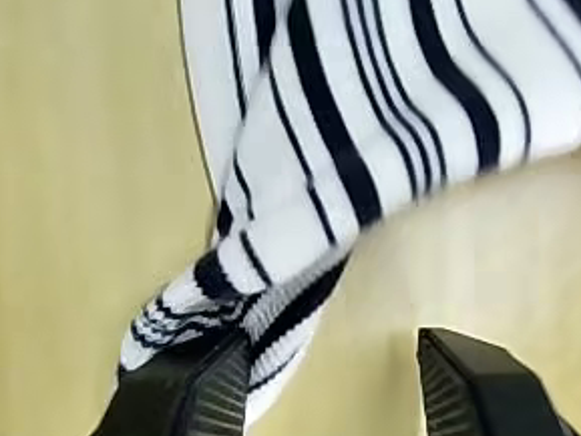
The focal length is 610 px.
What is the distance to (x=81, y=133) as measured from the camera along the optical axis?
0.384ft

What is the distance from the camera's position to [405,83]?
0.107 m

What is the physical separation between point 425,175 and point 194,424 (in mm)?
59

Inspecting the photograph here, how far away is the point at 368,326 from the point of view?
0.108 meters

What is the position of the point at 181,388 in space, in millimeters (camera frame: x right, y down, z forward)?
(-13, 20, 71)

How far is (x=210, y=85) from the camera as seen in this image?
0.377 feet

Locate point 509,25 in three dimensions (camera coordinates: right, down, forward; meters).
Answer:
(0.038, -0.033, 0.107)

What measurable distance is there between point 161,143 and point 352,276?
0.137 ft

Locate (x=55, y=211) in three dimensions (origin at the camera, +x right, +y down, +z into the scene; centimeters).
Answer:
(-4.2, -0.1, 11.6)

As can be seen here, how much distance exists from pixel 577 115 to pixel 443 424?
0.060 m

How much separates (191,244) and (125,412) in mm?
47

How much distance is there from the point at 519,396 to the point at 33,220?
0.090 meters

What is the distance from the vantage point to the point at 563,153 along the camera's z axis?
11.1 cm

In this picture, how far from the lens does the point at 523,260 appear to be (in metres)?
0.111

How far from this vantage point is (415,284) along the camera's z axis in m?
0.109

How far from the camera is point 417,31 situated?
108mm

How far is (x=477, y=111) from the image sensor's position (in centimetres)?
10.4
